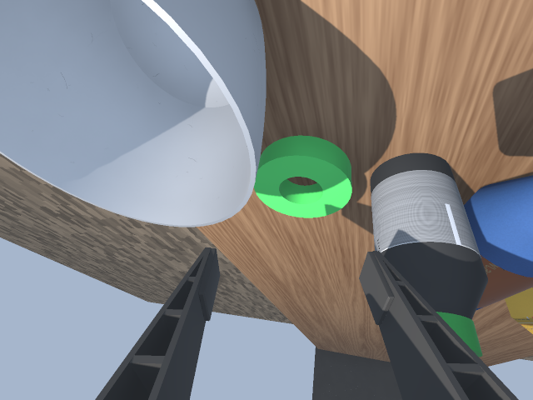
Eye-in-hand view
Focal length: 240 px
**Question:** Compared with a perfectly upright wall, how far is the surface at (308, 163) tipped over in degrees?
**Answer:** 90

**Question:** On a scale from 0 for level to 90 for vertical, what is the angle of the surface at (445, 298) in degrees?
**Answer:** 60

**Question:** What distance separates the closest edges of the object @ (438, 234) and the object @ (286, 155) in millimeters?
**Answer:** 14

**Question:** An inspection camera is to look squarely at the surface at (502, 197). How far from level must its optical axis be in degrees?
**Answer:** 11

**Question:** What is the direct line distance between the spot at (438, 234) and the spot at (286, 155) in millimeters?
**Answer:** 91

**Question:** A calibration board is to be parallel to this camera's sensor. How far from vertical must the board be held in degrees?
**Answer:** 35

